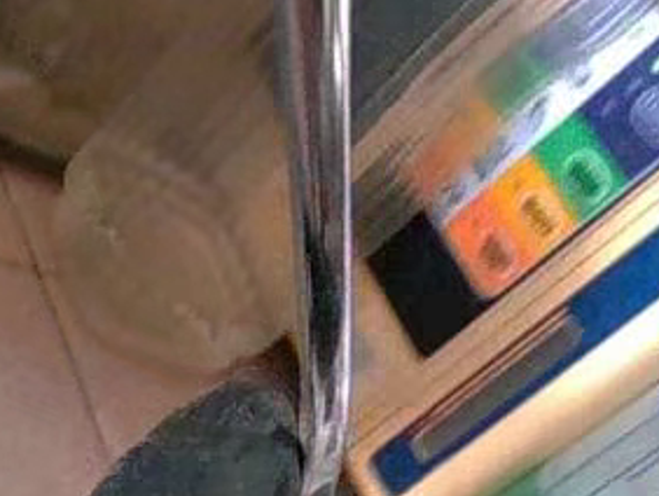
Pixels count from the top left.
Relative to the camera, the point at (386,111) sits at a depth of 30 cm.
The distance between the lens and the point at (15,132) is 33 cm.
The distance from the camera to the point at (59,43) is 31 cm.
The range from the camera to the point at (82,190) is 33 cm.
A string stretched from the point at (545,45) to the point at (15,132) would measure 18 cm.
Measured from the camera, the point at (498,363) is 31 cm away.
